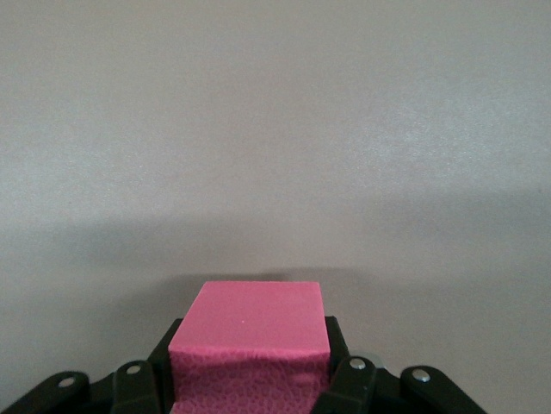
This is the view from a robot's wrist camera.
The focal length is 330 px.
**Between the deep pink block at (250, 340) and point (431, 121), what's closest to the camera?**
deep pink block at (250, 340)

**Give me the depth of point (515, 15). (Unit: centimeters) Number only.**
22.0

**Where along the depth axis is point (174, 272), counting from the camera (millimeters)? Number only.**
235

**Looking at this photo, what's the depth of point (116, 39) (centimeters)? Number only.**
23.0

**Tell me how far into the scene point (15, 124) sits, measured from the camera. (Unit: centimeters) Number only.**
23.5

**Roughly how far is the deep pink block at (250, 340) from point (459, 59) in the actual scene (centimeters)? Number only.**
22.3

